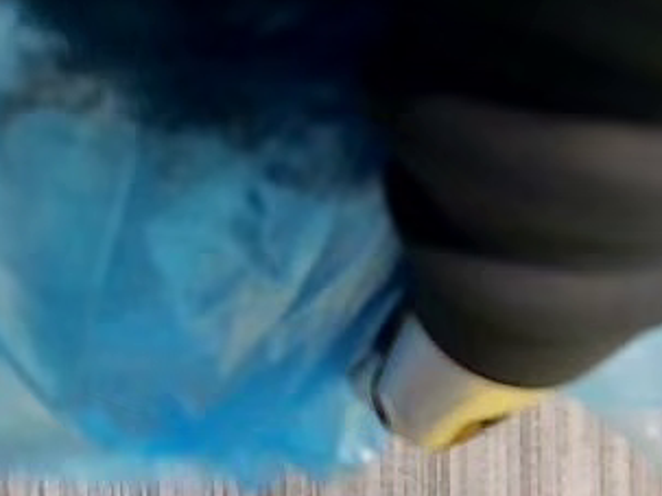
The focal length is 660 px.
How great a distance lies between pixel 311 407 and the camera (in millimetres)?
106

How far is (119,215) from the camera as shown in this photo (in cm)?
9.7

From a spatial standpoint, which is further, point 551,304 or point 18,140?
point 18,140

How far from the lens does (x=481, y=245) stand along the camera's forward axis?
64 mm

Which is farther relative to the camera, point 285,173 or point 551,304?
point 285,173

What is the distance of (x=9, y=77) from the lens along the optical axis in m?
0.091

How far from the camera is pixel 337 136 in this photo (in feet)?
0.298

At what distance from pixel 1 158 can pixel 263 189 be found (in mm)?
38

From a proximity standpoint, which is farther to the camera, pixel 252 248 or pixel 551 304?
pixel 252 248

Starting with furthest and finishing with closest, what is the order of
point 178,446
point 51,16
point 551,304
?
point 178,446
point 51,16
point 551,304

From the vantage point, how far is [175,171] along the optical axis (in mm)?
94

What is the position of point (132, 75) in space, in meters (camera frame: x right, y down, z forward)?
(-0.025, -0.022, 0.089)

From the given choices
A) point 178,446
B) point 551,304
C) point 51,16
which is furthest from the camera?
point 178,446

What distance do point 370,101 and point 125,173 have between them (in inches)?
1.60

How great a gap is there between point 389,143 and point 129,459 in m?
0.071

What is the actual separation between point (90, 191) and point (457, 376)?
0.058 meters

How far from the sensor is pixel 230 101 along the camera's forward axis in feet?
0.297

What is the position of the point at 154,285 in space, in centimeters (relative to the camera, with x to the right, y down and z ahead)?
(-2.6, 0.5, 9.8)

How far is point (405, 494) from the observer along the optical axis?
606mm

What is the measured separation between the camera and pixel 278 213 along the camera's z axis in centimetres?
9.5

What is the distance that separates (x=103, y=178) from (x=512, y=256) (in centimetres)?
6.0

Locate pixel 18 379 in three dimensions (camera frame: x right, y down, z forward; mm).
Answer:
(-51, 21, 104)

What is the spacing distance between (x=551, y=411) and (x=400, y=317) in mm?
633
